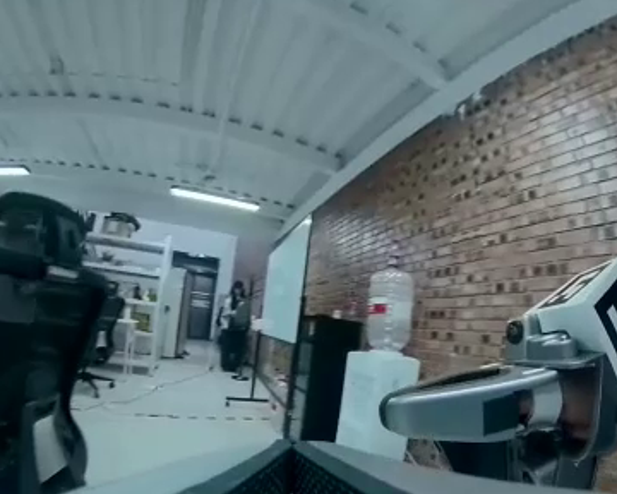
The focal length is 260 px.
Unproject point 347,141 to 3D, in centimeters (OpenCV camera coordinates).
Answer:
(40.2, -110.6, 274.4)

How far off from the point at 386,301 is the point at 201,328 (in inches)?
150.73

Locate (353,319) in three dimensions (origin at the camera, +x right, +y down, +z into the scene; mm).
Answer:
(375, 577, 2026)

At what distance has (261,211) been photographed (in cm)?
422.8

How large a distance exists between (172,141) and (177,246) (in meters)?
1.864

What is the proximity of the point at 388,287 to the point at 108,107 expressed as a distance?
2934 mm

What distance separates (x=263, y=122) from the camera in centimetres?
258.4

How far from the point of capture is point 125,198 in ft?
11.531

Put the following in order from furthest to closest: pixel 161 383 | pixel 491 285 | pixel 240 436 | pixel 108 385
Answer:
1. pixel 161 383
2. pixel 108 385
3. pixel 240 436
4. pixel 491 285

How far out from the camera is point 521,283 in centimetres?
97.2

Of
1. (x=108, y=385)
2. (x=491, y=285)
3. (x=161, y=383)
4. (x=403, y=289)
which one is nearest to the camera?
(x=491, y=285)

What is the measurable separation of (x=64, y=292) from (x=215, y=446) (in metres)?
1.561

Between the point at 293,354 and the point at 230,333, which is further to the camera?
the point at 230,333

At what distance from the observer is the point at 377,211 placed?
2.111 m

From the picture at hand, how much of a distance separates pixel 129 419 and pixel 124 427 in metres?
0.157

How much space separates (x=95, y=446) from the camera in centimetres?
95.7

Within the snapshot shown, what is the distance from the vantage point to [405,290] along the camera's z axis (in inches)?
52.84

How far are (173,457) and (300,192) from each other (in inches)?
138.45

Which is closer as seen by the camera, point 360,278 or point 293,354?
point 293,354

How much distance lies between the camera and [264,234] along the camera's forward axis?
4405 mm

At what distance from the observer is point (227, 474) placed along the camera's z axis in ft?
0.189

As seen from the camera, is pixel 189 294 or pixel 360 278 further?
pixel 189 294

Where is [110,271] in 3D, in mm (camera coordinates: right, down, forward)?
(-2695, 209, 2997)
